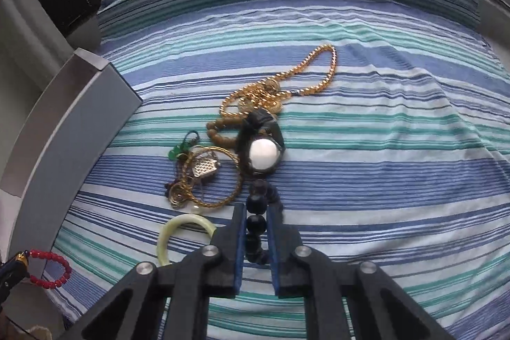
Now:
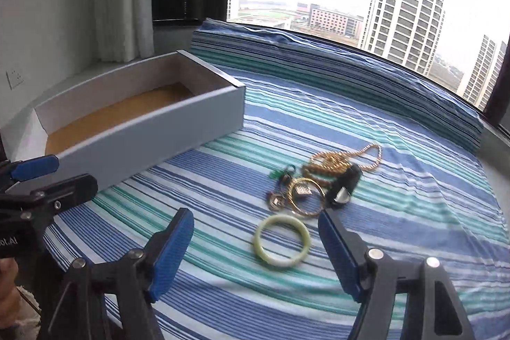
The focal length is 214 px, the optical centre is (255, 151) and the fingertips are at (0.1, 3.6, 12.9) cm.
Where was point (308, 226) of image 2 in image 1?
[219, 221]
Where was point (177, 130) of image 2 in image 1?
[71, 152]
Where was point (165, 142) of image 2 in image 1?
[70, 167]
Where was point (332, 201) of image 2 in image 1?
[251, 171]
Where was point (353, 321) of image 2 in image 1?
out of view
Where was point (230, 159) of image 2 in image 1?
[130, 152]
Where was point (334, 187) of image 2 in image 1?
[241, 150]
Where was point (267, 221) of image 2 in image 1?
[164, 229]
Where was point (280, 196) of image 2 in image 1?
[179, 186]
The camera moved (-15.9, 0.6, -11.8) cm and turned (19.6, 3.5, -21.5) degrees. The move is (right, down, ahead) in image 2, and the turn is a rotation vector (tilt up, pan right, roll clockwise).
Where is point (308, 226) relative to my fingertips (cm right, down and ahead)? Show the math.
Same point in image 1: (219, 221)
Lens distortion: small
With the camera's turn undone = (219, 221) rotated by (-19.6, -3.5, 21.5) degrees = (154, 290)
Disparity in x = 154 - 308 = -154 px
Pixels from centre = 154 - 255 = -101 px
Depth = (focal length * move right - pixels from centre * move ahead) / disparity = (214 * (-15.9) - (-101) * (-11.8)) / (-154) = (-3402.6 - 1191.8) / (-154) = -4594.4 / (-154) = 29.8 cm
Right of the camera ~ 7.9 cm
Down from the camera ~ 11.1 cm
Offset = (right, down, depth) - fingertips = (7.9, 11.1, 29.8) - (0.1, 3.6, 12.9) = (7.8, 7.5, 16.9) cm
Would closing now pinch that exact spot? no
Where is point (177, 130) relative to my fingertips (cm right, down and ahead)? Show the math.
Same point in image 1: (71, 152)
Lens distortion: too large to triangulate
Estimated depth ~ 34.0 cm
Right of the camera ~ -13.1 cm
Down from the camera ~ -3.5 cm
Offset = (right, down, depth) - fingertips = (-13.1, -3.5, 34.0) - (0.1, 3.6, 12.9) = (-13.2, -7.1, 21.1) cm
Would closing now pinch that exact spot? no
